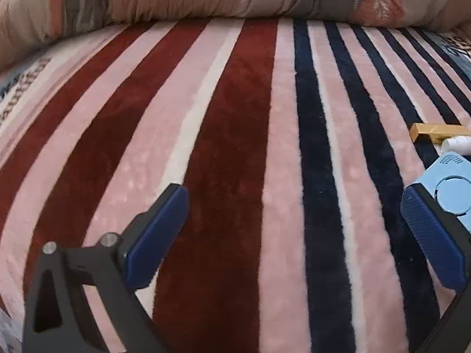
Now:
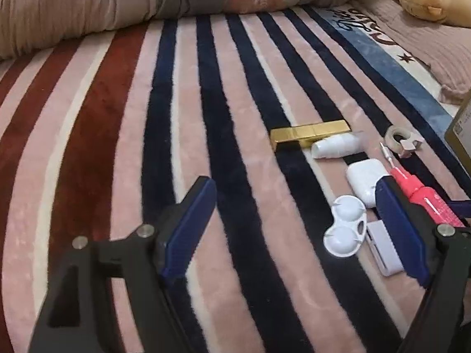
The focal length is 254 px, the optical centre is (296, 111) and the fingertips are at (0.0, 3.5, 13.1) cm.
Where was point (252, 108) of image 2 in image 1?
[391, 104]
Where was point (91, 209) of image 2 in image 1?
[240, 163]
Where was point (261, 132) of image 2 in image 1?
[402, 124]
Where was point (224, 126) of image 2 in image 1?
[371, 114]
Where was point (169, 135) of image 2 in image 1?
[322, 113]
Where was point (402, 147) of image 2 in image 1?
out of view
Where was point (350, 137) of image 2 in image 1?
out of view
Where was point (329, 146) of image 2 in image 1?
[457, 143]
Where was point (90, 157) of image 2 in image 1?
[238, 118]
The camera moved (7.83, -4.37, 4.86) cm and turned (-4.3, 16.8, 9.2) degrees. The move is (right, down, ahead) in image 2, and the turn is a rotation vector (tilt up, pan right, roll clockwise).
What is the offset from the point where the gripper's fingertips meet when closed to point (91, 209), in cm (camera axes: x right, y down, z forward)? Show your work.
In image 1: (240, 163)
Lens distortion: too large to triangulate
Estimated depth ≈ 16.1 cm
Right of the camera ≈ -18.7 cm
Down from the camera ≈ 8.9 cm
From the fingertips = (right, down, depth) − fingertips = (-18.7, 8.9, 16.1) − (0.0, 3.5, 13.1) = (-18.7, 5.4, 3.0) cm
Between the fingers? no
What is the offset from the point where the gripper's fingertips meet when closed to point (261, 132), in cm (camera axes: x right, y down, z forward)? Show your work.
In image 1: (402, 124)
Lens distortion: too large to triangulate
Estimated depth ≈ 27.8 cm
Right of the camera = (x − centre x) × depth ÷ focal length = (261 − 296) × 27.8 ÷ 254 = -3.8 cm
Down from the camera = (y − centre y) × depth ÷ focal length = (132 − 111) × 27.8 ÷ 254 = 2.3 cm
From the fingertips = (right, down, depth) − fingertips = (-3.8, 2.3, 27.8) − (0.0, 3.5, 13.1) = (-3.8, -1.2, 14.7) cm
Between the fingers? no
